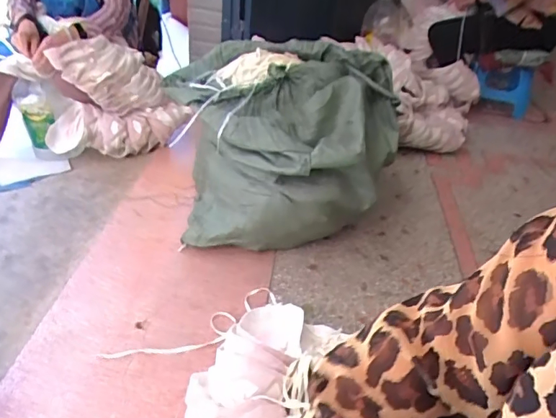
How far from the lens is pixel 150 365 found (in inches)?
40.31

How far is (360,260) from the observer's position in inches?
55.02

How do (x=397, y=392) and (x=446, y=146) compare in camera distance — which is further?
(x=446, y=146)

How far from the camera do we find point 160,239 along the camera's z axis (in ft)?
4.498

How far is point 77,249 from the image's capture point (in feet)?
4.432

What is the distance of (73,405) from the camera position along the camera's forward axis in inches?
36.96

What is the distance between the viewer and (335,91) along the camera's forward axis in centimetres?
130.7

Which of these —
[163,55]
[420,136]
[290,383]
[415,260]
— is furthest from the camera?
[163,55]

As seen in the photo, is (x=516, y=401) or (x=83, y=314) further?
(x=83, y=314)

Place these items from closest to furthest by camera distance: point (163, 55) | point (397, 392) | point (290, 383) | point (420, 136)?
point (397, 392) → point (290, 383) → point (420, 136) → point (163, 55)

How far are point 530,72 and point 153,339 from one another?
2.259 m

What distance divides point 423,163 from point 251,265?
966 mm

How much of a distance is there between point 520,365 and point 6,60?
169.7 centimetres

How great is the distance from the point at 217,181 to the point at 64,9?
0.909 m

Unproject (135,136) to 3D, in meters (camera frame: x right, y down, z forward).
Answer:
(-0.519, -0.264, 1.721)

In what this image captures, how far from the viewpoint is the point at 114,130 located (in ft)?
5.435

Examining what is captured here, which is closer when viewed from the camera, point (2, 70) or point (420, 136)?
point (2, 70)

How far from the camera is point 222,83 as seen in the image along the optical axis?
1.355 metres

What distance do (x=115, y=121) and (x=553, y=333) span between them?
1.621 m

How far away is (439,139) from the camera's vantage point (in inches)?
78.57

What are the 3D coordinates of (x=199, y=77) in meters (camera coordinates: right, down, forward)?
(-0.246, -0.409, 1.469)

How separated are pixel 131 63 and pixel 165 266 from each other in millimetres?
712

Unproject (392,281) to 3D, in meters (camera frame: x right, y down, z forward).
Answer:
(0.314, 0.199, 1.299)
